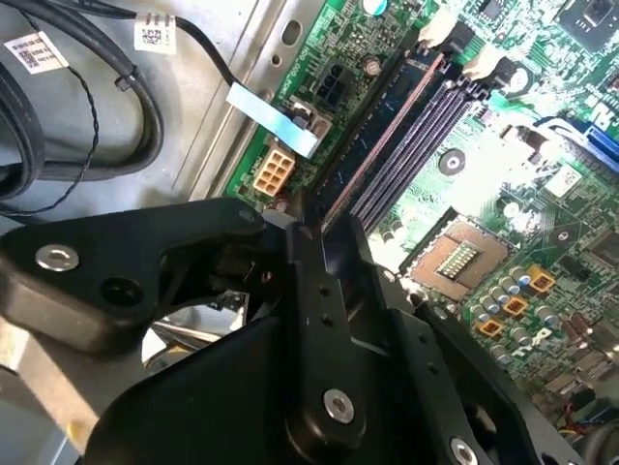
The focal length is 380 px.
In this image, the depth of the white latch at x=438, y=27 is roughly 12.4 cm.
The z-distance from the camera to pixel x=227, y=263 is 10.3 cm.
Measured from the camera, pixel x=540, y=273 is 19.2 cm away.
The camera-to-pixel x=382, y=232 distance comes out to 18.4 cm.
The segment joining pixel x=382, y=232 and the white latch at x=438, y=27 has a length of 9.0 cm.
